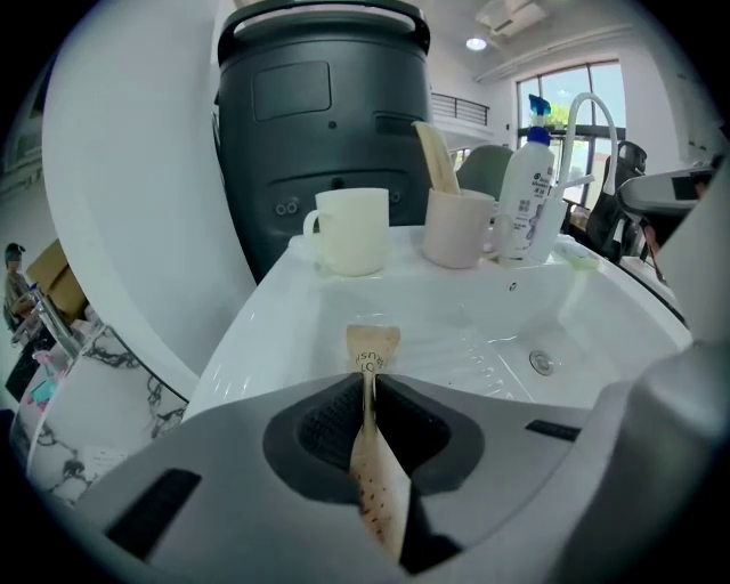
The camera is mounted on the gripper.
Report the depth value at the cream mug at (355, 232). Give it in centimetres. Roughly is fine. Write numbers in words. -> Eighteen centimetres
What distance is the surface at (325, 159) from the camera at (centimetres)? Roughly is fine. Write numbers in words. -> Twenty-nine centimetres
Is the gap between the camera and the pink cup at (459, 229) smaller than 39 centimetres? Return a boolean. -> True
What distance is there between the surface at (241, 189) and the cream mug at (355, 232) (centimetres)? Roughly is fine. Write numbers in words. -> Thirty-two centimetres
